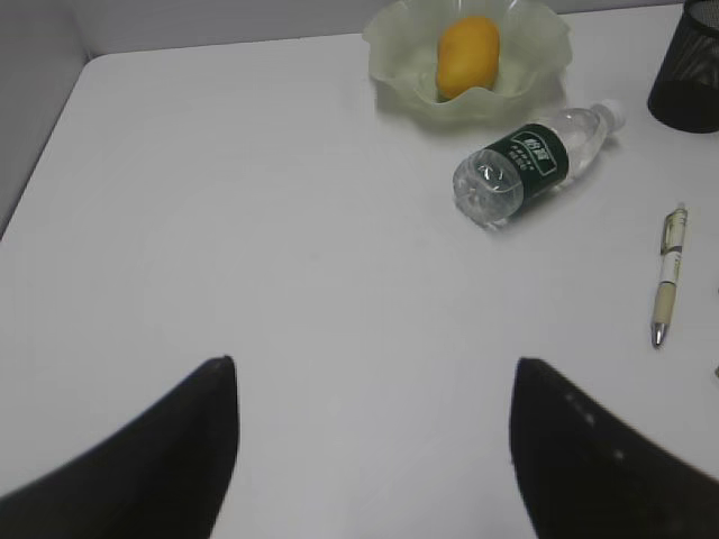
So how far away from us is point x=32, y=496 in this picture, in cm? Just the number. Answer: 6.9
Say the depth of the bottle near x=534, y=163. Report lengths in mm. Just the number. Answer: 430
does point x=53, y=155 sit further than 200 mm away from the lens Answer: yes
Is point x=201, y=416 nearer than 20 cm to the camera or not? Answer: yes
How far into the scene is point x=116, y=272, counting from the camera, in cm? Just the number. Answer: 44.7
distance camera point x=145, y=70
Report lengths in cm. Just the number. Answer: 65.0
